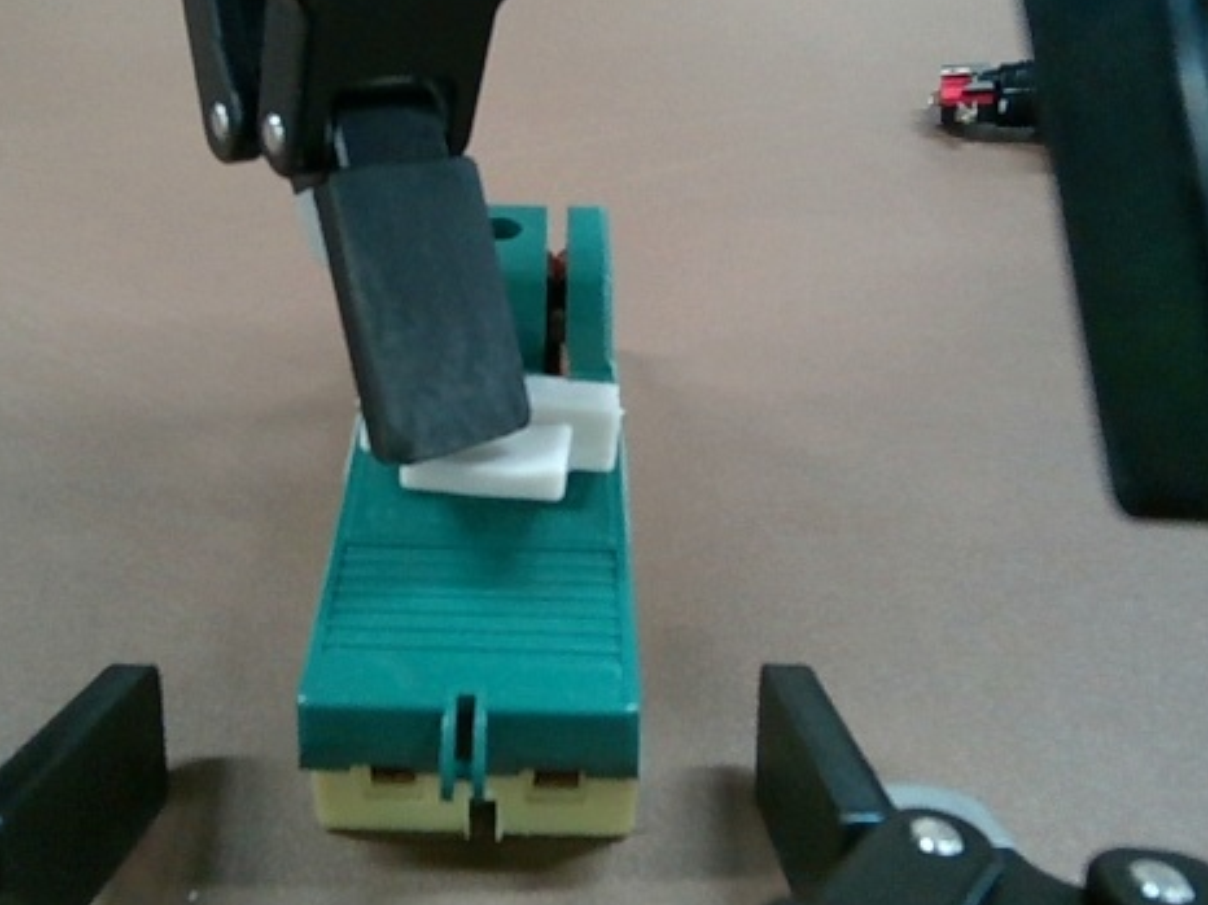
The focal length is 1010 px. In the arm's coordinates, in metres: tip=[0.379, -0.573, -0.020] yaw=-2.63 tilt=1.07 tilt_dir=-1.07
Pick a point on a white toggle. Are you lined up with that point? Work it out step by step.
White toggle: pixel (511, 462)
Going straight down, the gripper lands at: (460, 723)
Error right in the picture ≈ 0.008 m
Error up in the picture ≈ 0.006 m
Picture right, in the arm's axes = (cos(yaw), sin(yaw)) = (cos(-2.63), sin(-2.63)) = (-0.872, -0.490)
Picture up, in the arm's axes = (-sin(yaw), cos(yaw)) = (0.490, -0.872)
Move = error right × picture right + error up × picture up = 0.008 × (-0.872, -0.490) + 0.006 × (0.490, -0.872) = (-0.004, -0.009) m
Goal = tip + move = (0.379, -0.573) + (-0.004, -0.009) = (0.375, -0.582) m
Length of the move = √((-0.004)² + (-0.009)²) = 0.010 m
Lined up (within 0.02 m)? 0.010 < 0.02, so yes
